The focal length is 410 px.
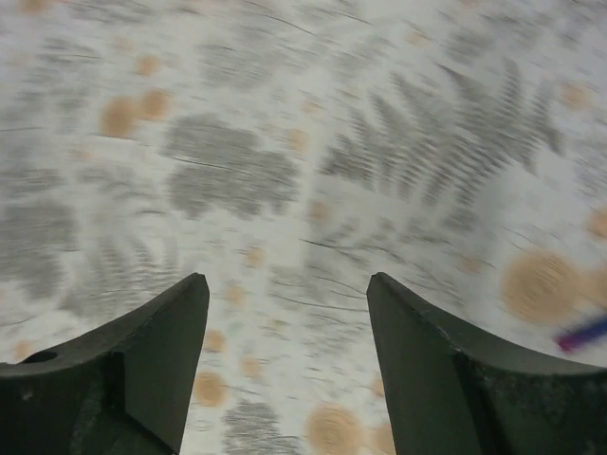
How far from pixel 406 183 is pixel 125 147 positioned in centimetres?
24.9

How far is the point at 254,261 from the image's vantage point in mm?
321

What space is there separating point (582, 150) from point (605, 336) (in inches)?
4.44

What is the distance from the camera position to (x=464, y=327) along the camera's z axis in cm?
9.3

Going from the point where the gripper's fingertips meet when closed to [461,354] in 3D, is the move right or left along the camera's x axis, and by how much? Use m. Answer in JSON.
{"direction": "right", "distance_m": 0.035}

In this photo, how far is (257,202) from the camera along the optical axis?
0.32 m

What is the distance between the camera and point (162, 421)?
9.7 centimetres

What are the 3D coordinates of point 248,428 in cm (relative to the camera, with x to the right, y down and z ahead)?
(-4.3, 15.7, 31.5)

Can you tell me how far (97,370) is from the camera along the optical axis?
2.62 inches

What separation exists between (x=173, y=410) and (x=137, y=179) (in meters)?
0.29

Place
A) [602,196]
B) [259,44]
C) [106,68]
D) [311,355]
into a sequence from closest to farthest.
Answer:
[602,196] → [311,355] → [259,44] → [106,68]

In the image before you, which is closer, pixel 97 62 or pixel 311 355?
pixel 311 355

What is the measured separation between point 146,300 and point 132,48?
0.23 meters

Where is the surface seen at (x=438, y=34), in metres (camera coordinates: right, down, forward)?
(0.093, -0.134, 0.288)

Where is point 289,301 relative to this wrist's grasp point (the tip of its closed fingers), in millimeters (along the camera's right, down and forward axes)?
(-5, 36, 161)

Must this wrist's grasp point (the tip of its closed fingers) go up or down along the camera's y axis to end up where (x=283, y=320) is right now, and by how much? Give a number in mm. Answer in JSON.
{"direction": "down", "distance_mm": 51}

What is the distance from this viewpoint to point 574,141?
0.26 metres

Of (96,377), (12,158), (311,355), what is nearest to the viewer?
(96,377)

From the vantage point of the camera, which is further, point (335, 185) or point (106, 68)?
point (106, 68)

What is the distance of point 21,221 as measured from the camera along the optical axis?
1.322 feet

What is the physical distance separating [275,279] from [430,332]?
231mm

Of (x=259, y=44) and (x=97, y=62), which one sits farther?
(x=97, y=62)

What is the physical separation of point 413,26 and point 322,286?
0.648 ft

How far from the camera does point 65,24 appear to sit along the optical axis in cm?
39.9

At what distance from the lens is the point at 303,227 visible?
310 millimetres

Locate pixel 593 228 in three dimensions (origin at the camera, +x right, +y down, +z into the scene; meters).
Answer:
(0.176, 0.001, 0.253)

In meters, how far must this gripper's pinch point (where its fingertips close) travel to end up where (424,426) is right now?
0.07
